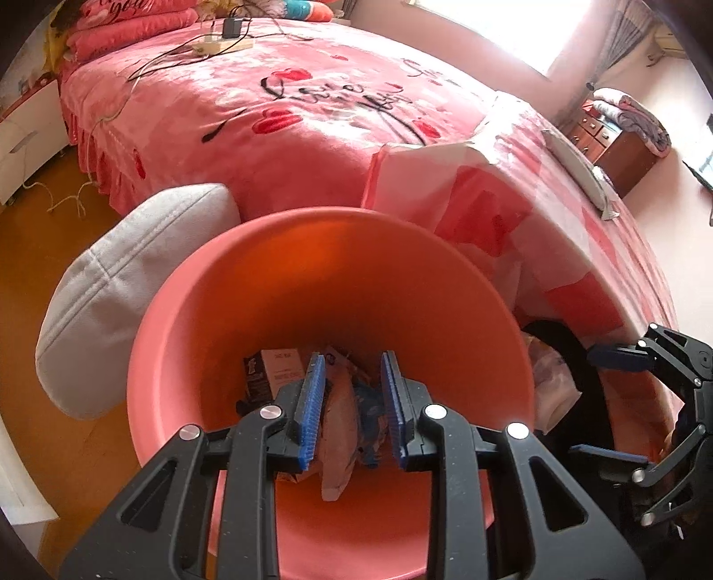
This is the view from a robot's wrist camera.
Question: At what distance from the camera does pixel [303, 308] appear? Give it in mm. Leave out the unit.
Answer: 232

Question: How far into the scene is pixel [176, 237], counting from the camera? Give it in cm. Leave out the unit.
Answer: 18.3

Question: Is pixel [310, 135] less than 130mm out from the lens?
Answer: No

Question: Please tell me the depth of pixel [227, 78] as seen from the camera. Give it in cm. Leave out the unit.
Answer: 30.4

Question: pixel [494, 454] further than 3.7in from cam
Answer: No

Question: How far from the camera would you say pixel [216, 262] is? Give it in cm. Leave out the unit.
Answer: 11.9

